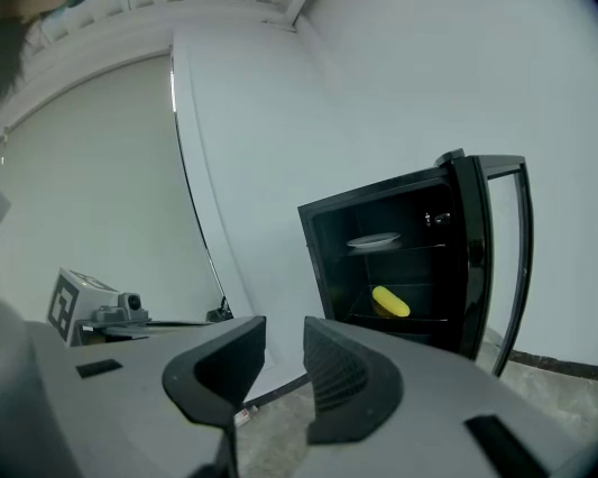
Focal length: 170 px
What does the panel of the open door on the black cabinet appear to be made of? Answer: Clear glass or transparent plastic
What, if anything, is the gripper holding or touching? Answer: The gripper is not holding or touching anything.
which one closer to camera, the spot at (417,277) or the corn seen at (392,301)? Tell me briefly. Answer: Pretty sure it's the corn seen at (392,301).
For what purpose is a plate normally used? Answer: A plate is normally used for holding or serving food.
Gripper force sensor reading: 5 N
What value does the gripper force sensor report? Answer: 5 N
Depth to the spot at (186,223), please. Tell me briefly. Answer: It's roughly 87.8 cm from the lens.
